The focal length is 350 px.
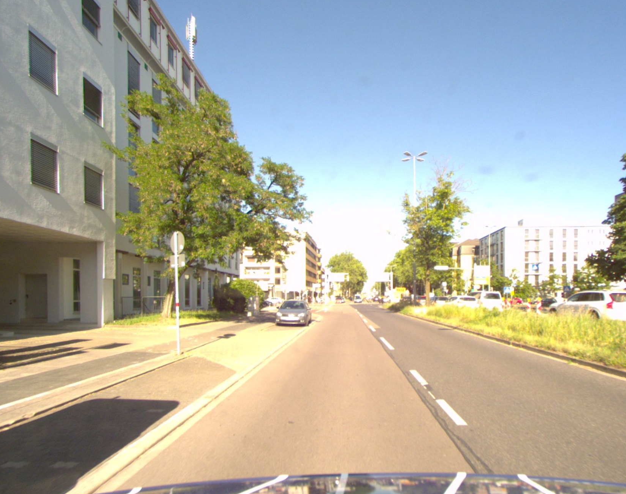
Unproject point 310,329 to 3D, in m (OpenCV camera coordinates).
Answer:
(-0.10, 4.46, 18.06)

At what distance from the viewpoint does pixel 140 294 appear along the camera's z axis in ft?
75.9

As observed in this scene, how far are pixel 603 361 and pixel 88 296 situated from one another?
62.5ft

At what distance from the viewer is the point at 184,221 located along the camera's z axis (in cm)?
1684

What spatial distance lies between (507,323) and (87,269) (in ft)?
59.6

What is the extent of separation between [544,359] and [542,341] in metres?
1.13

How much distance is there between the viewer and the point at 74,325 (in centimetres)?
4568

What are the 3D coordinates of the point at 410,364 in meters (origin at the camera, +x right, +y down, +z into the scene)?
(2.35, 2.83, 7.84)

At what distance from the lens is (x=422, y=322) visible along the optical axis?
67.4ft

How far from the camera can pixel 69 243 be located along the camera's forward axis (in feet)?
53.5

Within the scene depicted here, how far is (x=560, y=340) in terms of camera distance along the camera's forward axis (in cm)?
805

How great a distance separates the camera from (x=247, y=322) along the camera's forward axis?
2159cm

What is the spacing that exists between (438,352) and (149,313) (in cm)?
1839

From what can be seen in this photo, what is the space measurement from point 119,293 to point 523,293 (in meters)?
80.7

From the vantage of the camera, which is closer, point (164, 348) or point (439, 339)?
point (164, 348)

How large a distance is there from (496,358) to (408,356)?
89.2 inches

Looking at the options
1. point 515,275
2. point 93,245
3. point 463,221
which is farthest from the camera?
point 515,275

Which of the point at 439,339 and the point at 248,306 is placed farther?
the point at 248,306

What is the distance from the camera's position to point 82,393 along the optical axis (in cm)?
596

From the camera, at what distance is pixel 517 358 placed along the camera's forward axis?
26.7 feet

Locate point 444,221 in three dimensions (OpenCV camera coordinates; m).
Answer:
(8.89, -1.67, 23.14)

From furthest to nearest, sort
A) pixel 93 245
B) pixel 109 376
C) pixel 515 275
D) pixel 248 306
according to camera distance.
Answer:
pixel 515 275
pixel 248 306
pixel 93 245
pixel 109 376

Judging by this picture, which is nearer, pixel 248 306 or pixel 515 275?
pixel 248 306
